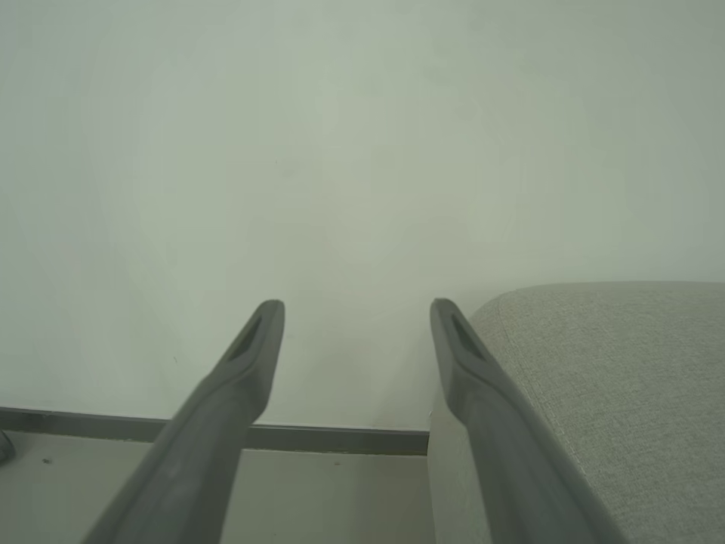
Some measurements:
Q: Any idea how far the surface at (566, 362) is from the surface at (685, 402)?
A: 6.8 centimeters
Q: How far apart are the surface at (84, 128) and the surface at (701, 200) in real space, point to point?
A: 65.3 centimeters
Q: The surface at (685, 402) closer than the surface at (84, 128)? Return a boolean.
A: true
